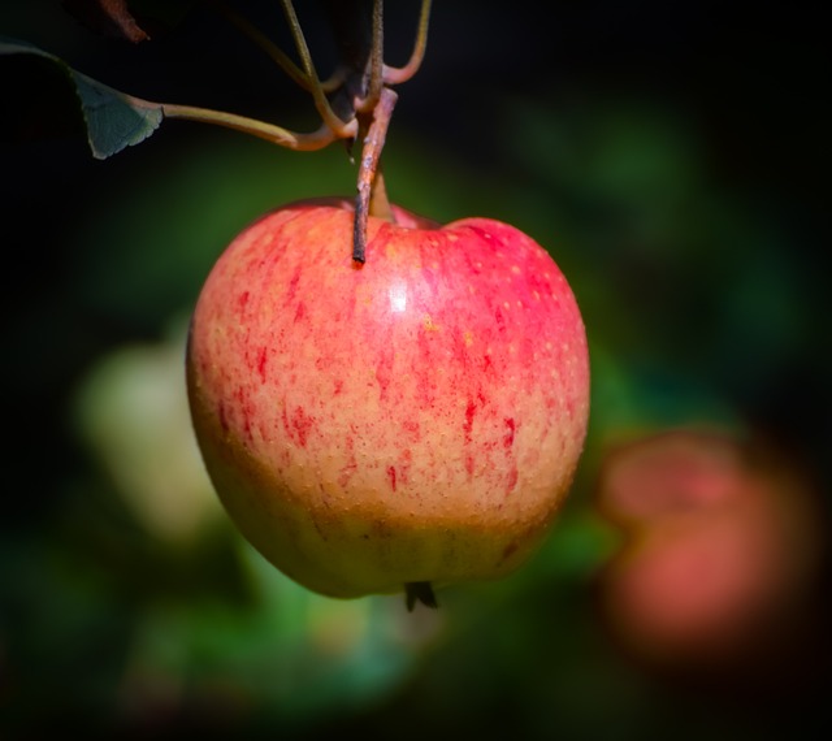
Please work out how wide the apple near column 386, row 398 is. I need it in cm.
6.8

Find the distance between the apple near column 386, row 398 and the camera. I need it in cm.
33.9

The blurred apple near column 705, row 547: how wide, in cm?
6.7

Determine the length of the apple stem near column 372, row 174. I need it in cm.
2.8

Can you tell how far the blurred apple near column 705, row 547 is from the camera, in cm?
74.1

